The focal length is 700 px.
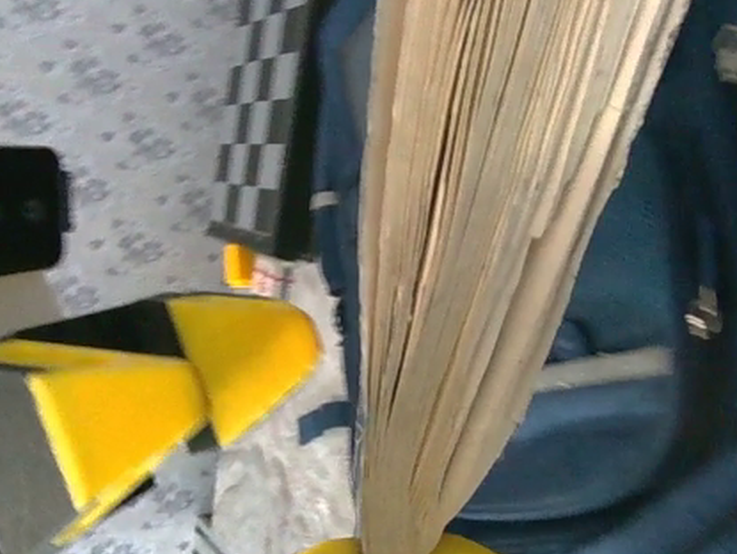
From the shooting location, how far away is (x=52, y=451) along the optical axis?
16.4 cm

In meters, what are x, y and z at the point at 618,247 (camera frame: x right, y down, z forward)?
(0.095, -0.011, 0.262)

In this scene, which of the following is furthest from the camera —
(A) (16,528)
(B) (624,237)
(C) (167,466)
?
(C) (167,466)

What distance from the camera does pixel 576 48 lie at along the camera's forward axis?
0.064 metres

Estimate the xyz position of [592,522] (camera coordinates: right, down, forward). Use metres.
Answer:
(0.088, 0.096, 0.264)

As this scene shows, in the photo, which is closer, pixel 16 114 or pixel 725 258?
pixel 725 258

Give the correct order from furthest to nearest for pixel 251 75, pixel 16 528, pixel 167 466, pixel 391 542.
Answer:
pixel 167 466 > pixel 251 75 > pixel 16 528 > pixel 391 542

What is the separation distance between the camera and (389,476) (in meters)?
0.075

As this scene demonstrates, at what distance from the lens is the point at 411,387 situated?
7.3 cm

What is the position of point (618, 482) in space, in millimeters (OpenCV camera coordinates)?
(92, 75, 248)

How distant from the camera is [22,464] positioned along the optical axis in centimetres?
16.9

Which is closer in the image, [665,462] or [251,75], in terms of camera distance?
[665,462]

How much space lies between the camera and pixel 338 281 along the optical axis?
1.647ft

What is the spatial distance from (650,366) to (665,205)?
0.059 metres

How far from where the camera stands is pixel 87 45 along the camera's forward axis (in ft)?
2.425

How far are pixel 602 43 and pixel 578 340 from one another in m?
0.222

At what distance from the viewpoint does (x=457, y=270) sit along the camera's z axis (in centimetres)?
7.1

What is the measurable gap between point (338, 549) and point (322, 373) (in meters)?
0.517

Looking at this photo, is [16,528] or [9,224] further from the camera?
[9,224]

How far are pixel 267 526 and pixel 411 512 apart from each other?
63.5 cm

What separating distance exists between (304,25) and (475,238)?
0.571 meters

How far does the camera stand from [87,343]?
0.791 ft

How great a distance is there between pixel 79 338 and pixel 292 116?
397 millimetres
